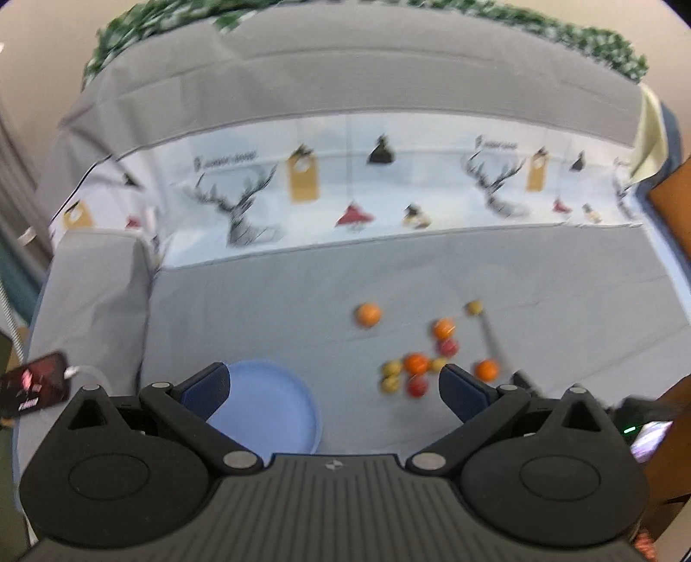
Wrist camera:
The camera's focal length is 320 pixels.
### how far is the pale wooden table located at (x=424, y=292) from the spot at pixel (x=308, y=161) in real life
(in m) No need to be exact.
There isn't a pale wooden table in this view.

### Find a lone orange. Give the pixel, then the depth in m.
(x=369, y=314), 0.53 m

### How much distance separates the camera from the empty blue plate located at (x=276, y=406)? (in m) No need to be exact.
0.46 m.

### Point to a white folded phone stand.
This image doesn't seem to have a white folded phone stand in it.

